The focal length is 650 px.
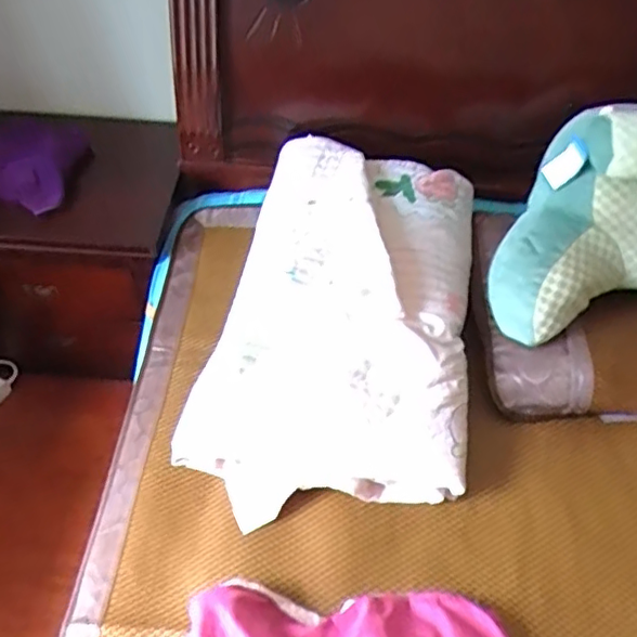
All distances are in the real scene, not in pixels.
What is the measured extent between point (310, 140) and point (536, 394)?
572 millimetres

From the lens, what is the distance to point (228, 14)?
1139 mm

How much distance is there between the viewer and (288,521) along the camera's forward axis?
0.89 m

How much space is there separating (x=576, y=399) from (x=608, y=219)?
0.28m

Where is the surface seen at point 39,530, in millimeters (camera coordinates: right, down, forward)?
(-559, 425, 1297)

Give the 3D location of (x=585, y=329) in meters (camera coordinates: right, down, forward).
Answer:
(0.410, 0.017, 0.993)

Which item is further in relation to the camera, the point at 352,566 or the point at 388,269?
the point at 388,269

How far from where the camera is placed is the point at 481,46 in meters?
1.23

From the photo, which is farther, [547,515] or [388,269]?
[388,269]

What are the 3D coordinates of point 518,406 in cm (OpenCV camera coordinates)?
(30.4, 13.4, 98.3)

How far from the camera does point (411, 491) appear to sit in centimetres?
89.4

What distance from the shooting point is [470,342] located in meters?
1.02

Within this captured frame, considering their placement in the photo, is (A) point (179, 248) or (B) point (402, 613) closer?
(B) point (402, 613)

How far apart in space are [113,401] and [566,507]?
3.255 ft

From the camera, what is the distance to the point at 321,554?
0.87 m

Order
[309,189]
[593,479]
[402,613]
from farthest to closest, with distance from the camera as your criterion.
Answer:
[309,189], [593,479], [402,613]

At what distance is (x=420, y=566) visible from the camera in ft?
2.82

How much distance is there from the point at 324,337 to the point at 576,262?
0.39 meters

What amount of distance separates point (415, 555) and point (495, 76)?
2.989ft

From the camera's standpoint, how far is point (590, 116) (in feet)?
3.40

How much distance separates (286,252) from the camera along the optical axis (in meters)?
1.03

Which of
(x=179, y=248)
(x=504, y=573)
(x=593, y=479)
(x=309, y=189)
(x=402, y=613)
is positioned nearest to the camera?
(x=402, y=613)

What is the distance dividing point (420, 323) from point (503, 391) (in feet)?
0.54
